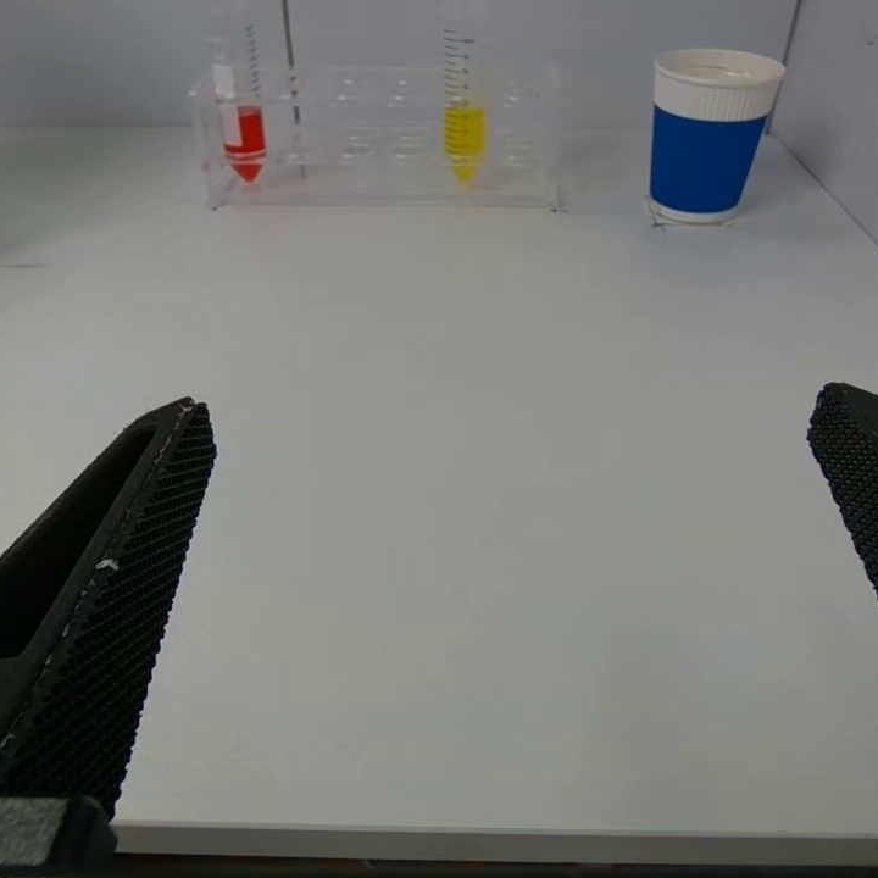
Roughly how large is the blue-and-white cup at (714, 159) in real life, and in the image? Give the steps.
Actual span ≈ 10.9 cm
Endpoints: (712, 222), (720, 51)
Apparent span = √((720 - 712)² + (222 - 51)²) = 171 px
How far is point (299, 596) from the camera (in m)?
0.274
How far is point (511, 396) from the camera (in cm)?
36.8
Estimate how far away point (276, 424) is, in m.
0.351
